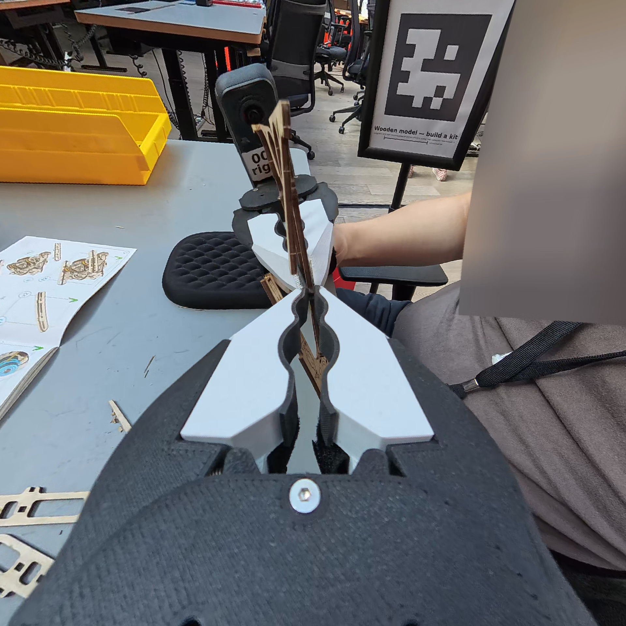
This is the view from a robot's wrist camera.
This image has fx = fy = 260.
> Find the distance between the open booklet at [51, 288] and the camera. Tell me briefly.
The depth is 28.2 centimeters.
> Find the distance between the yellow bin at [78, 135] and the camera. Tell me briefly.
The depth is 37.1 centimeters.
> Find the distance between the grey table at [169, 203] and the camera. Tell me briefly.
The depth is 42.2 centimeters.
> Find the distance between point [150, 360] and the camera. Tell me briefly.
The depth is 25.1 centimeters.
> Find the distance between point [61, 217] and the camera. Tell me briefly.
The depth is 37.2 centimeters.
> Find the distance between point [185, 129] and the camera. Tell me briefly.
The depth is 149.6 centimeters.
> what depth is point [531, 447] at
Tell me briefly.
I'd say 22.4 centimeters.
